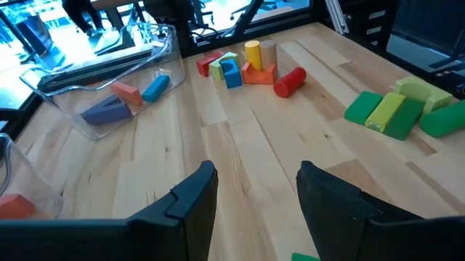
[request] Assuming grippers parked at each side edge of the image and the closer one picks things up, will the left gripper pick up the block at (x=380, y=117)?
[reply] no
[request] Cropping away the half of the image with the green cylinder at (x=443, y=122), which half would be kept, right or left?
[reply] left
